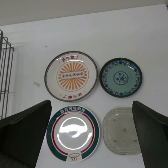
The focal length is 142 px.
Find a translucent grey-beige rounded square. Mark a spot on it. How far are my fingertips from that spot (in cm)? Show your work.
Where the fingertips would meet: at (90, 103), depth ≈ 14.9 cm
Translucent grey-beige rounded square: at (122, 130), depth ≈ 45.9 cm
Ahead = object depth − fingertip depth = 45.9 − 14.9 = 31.0 cm
Right of the fingertips ≈ 9.0 cm
Down from the fingertips ≈ 12.7 cm
Distance = √(ahead² + right² + down²) = √(31.0² + 9.0² + 12.7²) = 34.7 cm
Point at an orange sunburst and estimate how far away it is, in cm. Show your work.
Pixel: (71, 75)
Edge pixels: (57, 76), (88, 76)
Apparent size = 88 − 57 = 31 px
Actual size ≈ 11.8 cm
Distance from the camera = focal length × actual size ÷ apparent size = 142 × 11.8 ÷ 31 = 54.1 cm
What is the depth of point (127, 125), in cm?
46.1
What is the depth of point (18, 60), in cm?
58.5
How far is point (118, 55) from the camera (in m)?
0.54
